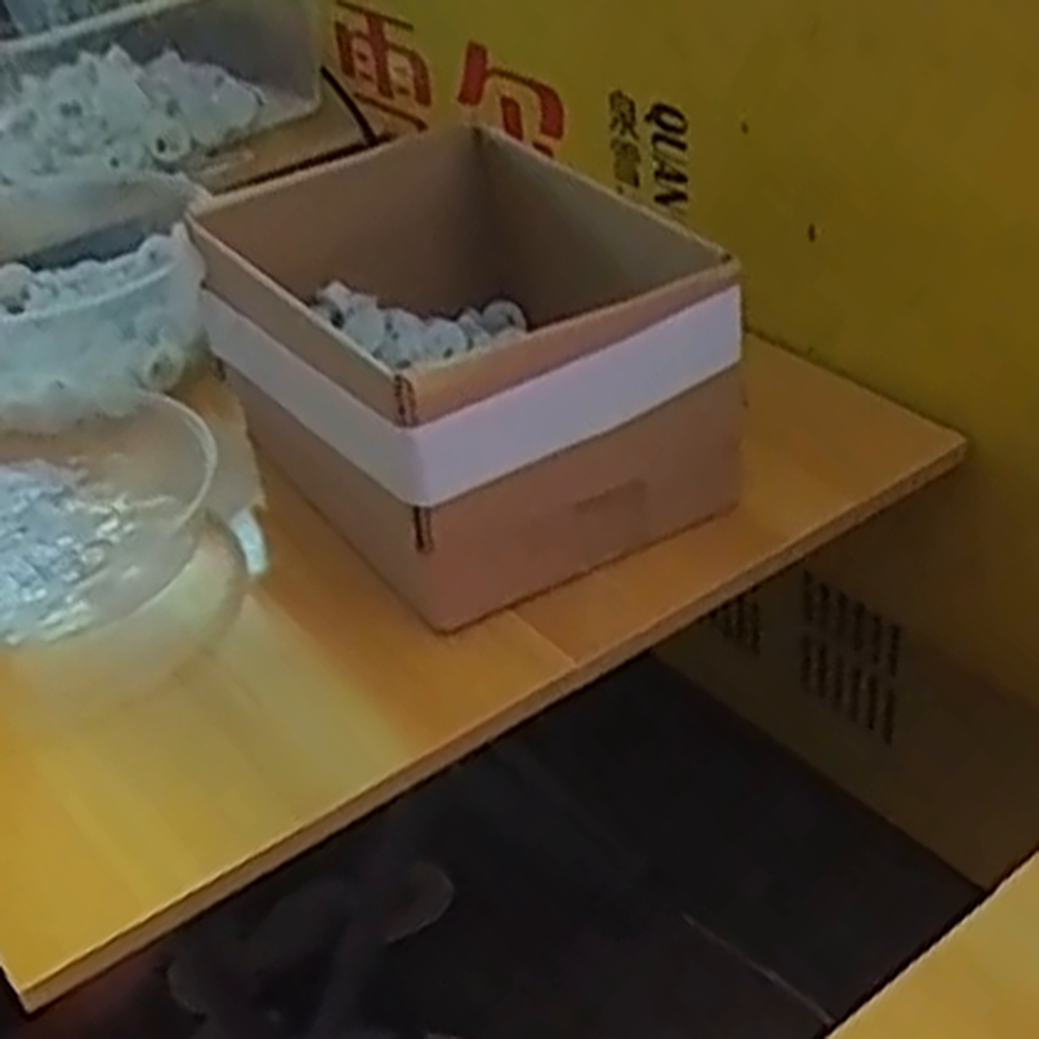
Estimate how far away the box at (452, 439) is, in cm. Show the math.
Edges: (211, 341), (744, 341)
True size ≈ 30.9 cm
Size in pixels = 744 - 211 = 533 px
Focal length ≈ 1470 px
Distance from the camera = focal length · true size / size in pixels = 1470 · 30.9 / 533 = 85.2 cm
